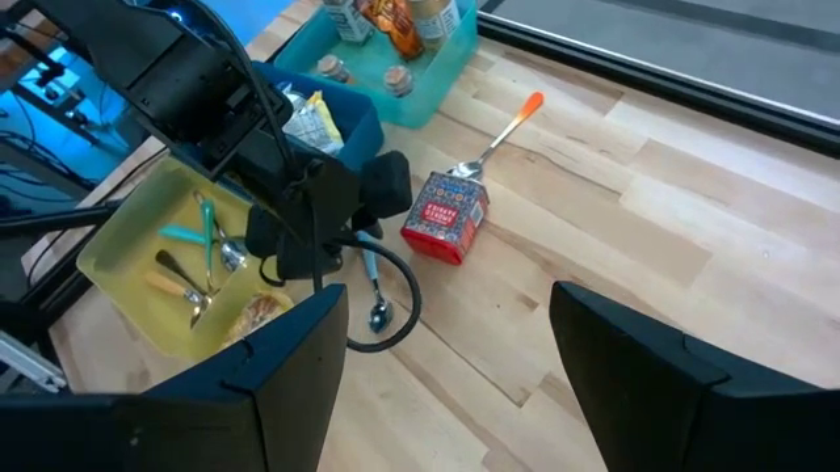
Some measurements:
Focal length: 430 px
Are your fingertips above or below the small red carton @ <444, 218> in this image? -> below
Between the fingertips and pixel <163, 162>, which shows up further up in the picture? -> pixel <163, 162>
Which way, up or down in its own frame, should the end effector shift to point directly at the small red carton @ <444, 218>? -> down
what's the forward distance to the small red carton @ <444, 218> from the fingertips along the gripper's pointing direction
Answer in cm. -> 32.0 cm
